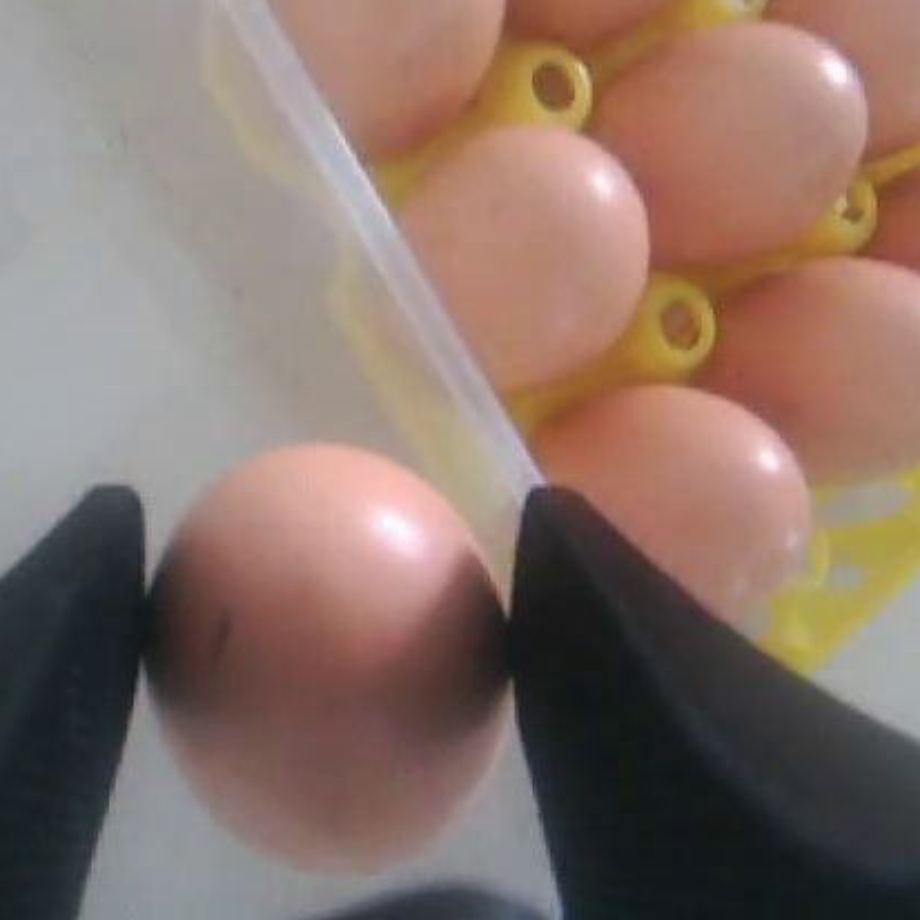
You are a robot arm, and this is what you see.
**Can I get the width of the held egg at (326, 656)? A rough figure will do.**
0.04 m

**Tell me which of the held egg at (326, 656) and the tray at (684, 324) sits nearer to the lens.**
The held egg.

